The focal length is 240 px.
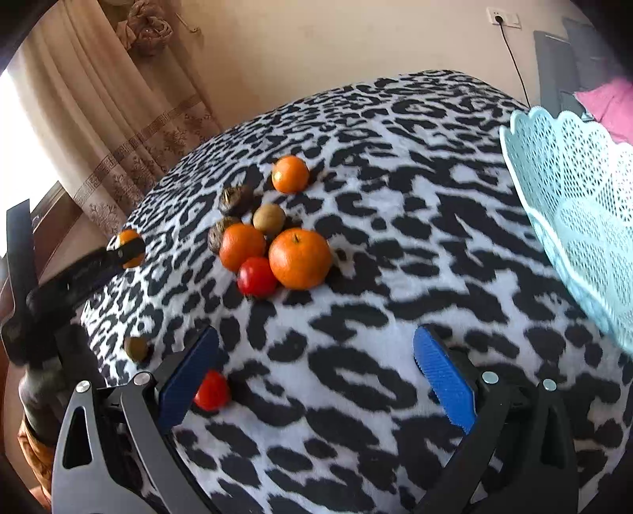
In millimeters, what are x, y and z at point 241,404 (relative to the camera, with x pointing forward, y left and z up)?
(127, 44, -90)

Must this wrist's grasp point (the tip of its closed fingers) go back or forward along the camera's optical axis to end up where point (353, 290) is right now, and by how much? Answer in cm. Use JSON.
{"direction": "forward", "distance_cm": 1.9}

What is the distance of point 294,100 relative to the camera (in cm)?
97.5

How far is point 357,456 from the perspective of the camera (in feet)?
0.286

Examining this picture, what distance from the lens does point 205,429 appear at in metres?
0.118

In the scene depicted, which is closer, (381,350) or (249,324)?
(381,350)

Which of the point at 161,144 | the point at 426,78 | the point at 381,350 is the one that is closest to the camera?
the point at 381,350

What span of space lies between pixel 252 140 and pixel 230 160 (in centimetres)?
5.8

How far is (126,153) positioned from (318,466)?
941mm

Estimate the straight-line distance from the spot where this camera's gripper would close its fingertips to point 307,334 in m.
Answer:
0.016

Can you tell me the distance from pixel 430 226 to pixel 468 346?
8.4 centimetres

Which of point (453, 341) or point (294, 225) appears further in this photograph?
point (294, 225)

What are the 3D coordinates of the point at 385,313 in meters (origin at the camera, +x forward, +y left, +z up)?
(0.131, -0.041, -0.030)

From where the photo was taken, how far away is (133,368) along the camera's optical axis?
174 millimetres

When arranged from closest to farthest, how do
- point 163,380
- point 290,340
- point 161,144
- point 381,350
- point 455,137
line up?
point 163,380
point 381,350
point 290,340
point 455,137
point 161,144

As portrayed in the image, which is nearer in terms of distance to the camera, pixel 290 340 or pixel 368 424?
pixel 368 424

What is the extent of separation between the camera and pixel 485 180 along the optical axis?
15.6 centimetres

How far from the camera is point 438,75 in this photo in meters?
0.318

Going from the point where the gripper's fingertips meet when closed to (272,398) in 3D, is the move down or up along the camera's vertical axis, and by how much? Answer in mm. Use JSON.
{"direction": "down", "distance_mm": 45}

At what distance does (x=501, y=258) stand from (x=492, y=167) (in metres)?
0.101

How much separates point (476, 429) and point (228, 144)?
0.515 metres

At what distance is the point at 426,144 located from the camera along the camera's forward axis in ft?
0.673

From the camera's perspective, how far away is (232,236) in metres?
0.175

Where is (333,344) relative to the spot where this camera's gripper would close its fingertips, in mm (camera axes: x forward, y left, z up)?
(3, -10, -12)

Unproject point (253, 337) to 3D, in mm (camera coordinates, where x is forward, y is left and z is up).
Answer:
(154, 40, -52)

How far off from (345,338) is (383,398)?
0.135ft

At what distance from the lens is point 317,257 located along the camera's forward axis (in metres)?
0.145
